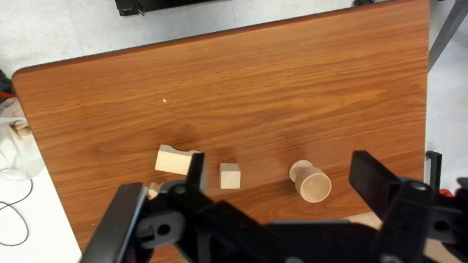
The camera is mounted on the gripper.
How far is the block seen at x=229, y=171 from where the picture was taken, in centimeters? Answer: That's 39.0 centimeters.
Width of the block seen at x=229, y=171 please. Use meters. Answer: About 0.030 meters across.
